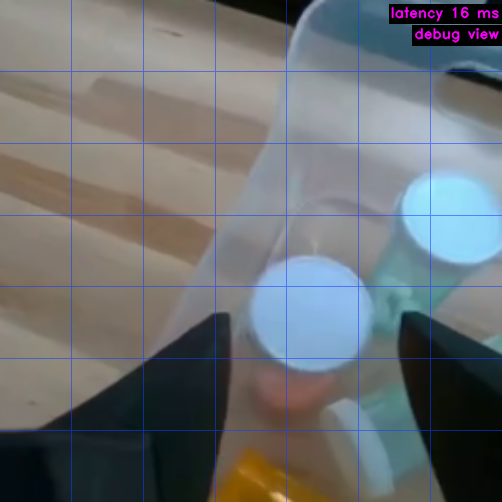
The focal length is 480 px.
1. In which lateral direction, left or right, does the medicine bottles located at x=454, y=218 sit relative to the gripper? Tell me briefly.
Right, that's it.
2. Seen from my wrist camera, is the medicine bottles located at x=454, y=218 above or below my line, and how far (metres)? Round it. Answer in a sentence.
I'd say 0.02 m up.
